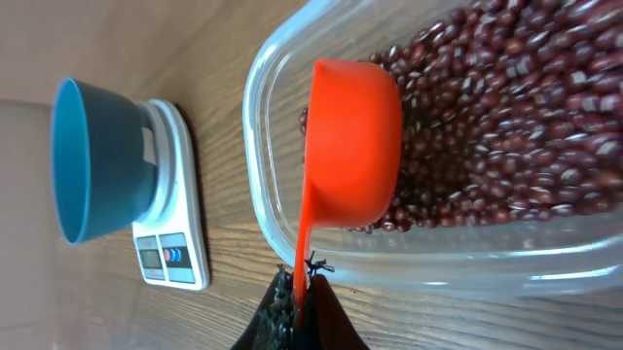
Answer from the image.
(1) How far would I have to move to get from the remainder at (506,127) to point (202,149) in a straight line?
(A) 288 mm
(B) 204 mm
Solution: A
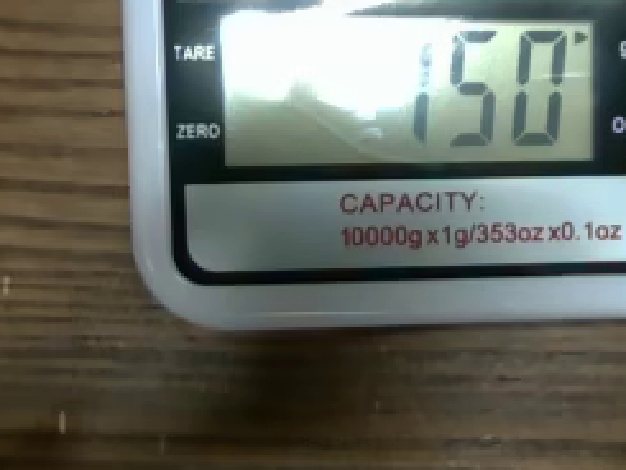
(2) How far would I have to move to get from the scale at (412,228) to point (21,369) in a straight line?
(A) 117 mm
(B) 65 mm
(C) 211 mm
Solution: B
